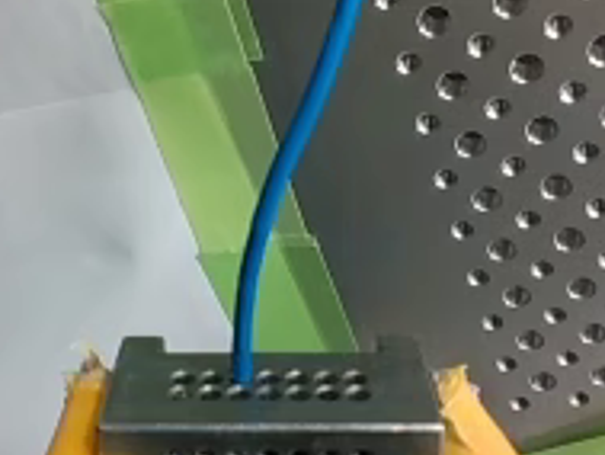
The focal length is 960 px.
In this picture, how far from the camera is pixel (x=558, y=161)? 28.6cm
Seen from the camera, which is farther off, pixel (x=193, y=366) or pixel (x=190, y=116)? pixel (x=190, y=116)
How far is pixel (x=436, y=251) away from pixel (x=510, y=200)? 3.1cm
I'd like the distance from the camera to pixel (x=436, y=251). 31.6cm
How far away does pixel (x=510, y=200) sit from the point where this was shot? 29.8cm
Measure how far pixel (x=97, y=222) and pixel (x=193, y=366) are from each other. 22.3cm
